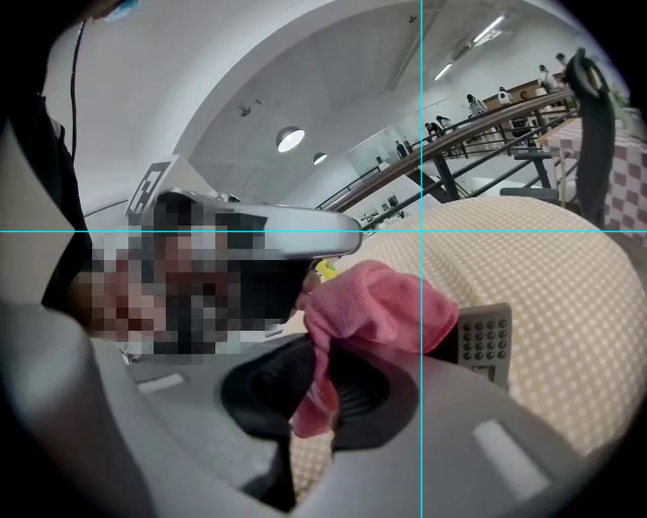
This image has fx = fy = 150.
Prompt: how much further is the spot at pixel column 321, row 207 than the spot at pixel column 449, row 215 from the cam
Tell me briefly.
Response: About 552.7 cm.

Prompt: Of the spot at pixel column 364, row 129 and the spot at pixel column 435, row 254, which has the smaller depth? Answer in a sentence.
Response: The spot at pixel column 435, row 254 is the nearer one.

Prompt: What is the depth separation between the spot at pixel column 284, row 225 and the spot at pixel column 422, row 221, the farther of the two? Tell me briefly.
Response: Roughly 43.7 cm.

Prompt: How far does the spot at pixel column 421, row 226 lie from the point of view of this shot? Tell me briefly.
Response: Close to 49.3 cm.

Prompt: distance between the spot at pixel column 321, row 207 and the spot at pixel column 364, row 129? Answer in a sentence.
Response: My estimate is 329.7 cm.

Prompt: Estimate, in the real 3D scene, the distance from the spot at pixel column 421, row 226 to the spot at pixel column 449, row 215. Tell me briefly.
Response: Around 10.7 cm, point to point.

